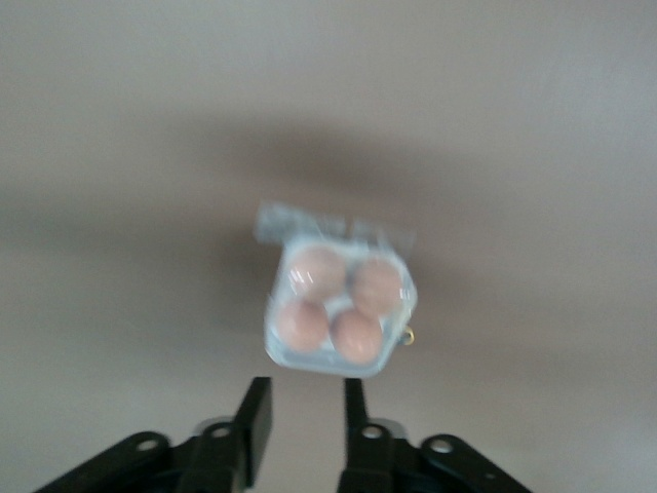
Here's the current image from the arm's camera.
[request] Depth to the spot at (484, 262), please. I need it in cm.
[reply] 36.2 cm
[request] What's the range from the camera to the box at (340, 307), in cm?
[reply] 32.2 cm
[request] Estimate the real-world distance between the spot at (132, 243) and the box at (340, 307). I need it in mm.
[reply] 170 mm
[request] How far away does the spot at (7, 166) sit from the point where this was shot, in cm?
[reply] 27.2 cm
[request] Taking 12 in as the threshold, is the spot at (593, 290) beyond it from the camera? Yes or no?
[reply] Yes
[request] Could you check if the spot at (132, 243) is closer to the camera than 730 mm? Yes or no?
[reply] Yes
